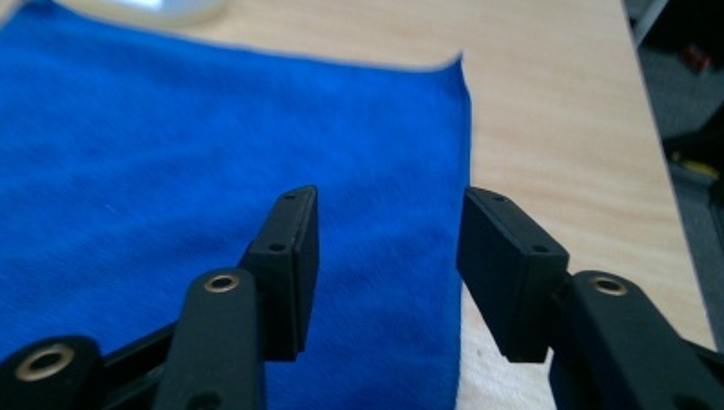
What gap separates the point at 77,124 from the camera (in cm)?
20.1

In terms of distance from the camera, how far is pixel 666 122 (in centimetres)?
141.3

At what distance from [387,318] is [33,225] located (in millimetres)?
151

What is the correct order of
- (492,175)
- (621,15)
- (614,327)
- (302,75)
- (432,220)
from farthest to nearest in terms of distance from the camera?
(621,15), (302,75), (492,175), (432,220), (614,327)

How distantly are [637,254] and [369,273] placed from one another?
13.0 cm

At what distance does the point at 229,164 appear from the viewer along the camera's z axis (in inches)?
7.65

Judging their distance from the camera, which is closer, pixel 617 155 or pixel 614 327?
pixel 614 327

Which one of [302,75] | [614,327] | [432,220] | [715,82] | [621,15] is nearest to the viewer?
[614,327]

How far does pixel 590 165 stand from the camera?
224 millimetres

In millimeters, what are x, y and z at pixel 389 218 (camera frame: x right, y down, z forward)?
(12, 6, 182)

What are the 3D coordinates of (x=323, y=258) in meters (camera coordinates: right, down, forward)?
(-0.016, 0.023, 0.166)

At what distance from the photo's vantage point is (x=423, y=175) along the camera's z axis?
202 millimetres

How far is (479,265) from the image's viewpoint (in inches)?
3.59

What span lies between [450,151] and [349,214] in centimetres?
7.3

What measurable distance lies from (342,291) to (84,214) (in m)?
0.116

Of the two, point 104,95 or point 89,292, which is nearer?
point 89,292

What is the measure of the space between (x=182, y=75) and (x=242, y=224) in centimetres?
12.0

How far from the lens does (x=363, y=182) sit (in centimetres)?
19.5

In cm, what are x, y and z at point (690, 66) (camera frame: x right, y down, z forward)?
(139.6, -59.0, 168.2)

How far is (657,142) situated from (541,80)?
8.1cm

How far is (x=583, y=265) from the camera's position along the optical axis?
18.1 centimetres

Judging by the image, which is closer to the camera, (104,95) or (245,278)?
(245,278)

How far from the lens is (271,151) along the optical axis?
203 mm
